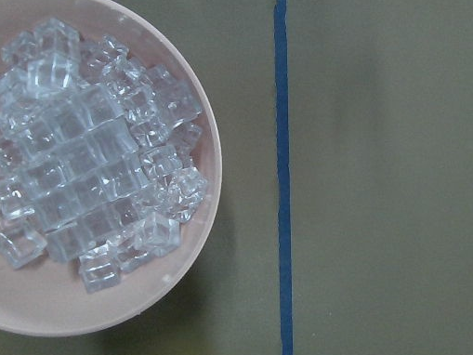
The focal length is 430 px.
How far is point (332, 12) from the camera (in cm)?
33.4
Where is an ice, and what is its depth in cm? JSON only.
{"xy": [20, 243], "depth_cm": 29.7}
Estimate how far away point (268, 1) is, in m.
0.33
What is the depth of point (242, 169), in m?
0.34
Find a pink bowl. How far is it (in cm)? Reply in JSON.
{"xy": [41, 298], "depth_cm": 28.8}
